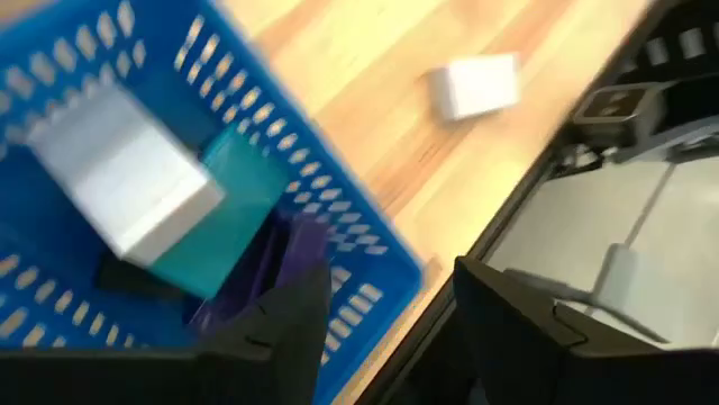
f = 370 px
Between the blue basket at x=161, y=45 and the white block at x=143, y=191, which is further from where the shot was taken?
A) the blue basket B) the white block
A
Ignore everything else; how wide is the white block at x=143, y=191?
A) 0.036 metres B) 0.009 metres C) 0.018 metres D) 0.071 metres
A
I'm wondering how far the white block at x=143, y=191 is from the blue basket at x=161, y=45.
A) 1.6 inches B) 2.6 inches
B
